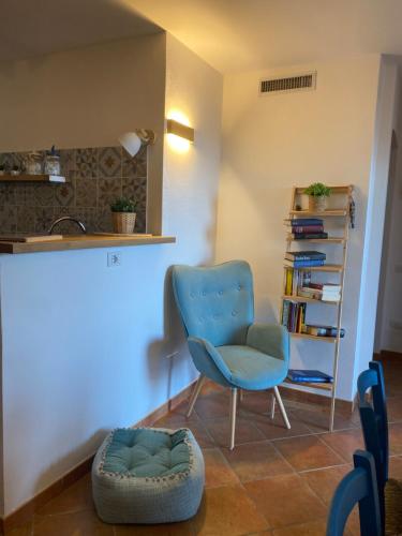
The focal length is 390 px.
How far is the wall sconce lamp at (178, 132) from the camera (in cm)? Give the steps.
Opposite edges: (166, 125), (194, 135)
Real size ≈ 18.9 cm
Size in pixels = √((194 − 166)² + (135 − 125)²) = 30 px
Depth = focal length × real size / size in pixels = 390 × 18.9 / 30 = 245.7 cm
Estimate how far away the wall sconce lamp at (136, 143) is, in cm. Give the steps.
Opposite edges: (124, 150), (151, 130)
Real size ≈ 19.9 cm
Size in pixels = √((151 − 124)² + (150 − 130)²) = 34 px
Depth = focal length × real size / size in pixels = 390 × 19.9 / 34 = 228.3 cm
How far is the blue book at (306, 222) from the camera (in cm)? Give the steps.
Opposite edges: (290, 222), (323, 221)
Real size ≈ 22.4 cm
Size in pixels = √((323 − 290)² + (222 − 221)²) = 33 px
Depth = focal length × real size / size in pixels = 390 × 22.4 / 33 = 264.7 cm
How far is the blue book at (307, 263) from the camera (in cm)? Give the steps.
Opposite edges: (284, 264), (325, 263)
Real size ≈ 27.5 cm
Size in pixels = √((325 − 284)² + (264 − 263)²) = 41 px
Depth = focal length × real size / size in pixels = 390 × 27.5 / 41 = 261.6 cm
